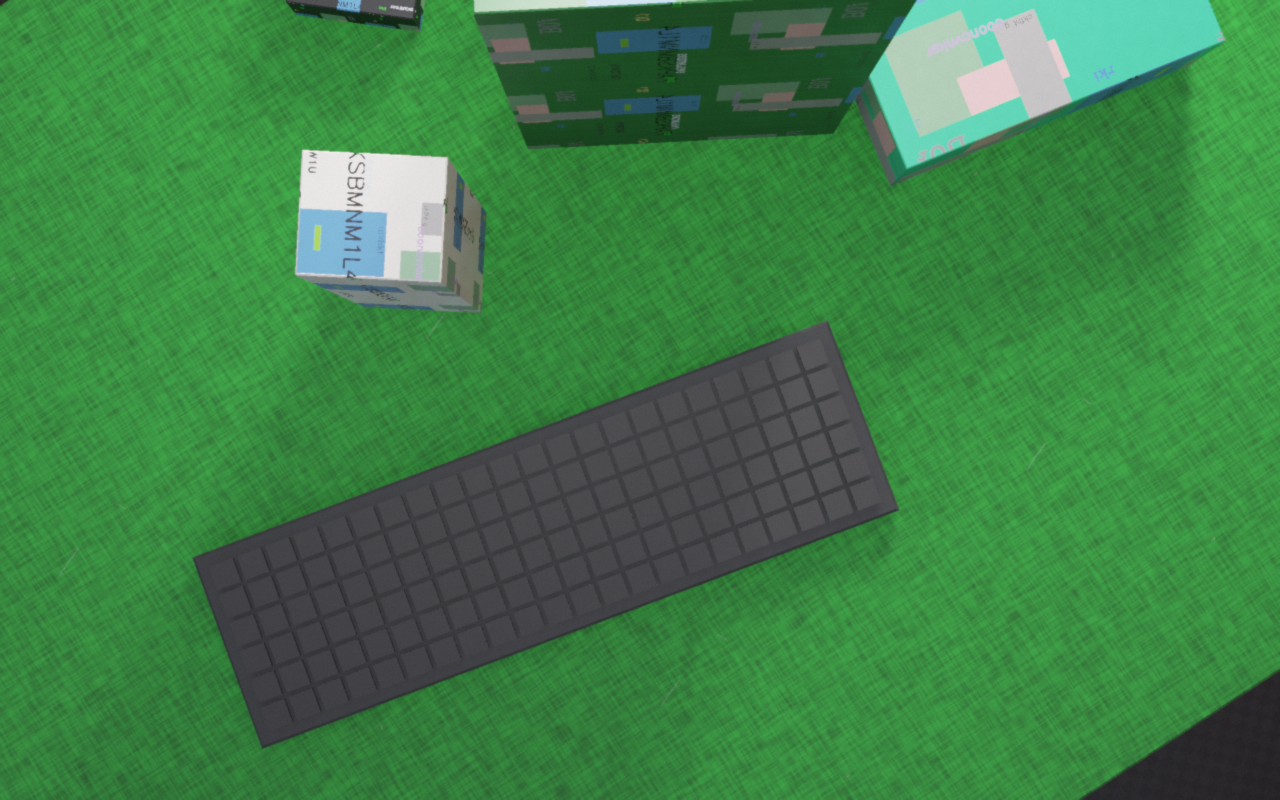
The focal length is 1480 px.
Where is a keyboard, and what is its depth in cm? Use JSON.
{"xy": [545, 534], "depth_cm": 94.7}
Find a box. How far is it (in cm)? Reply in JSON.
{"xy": [390, 231], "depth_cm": 77.2}
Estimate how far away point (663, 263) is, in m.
0.965
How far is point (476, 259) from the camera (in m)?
0.923
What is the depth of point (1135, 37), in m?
0.906
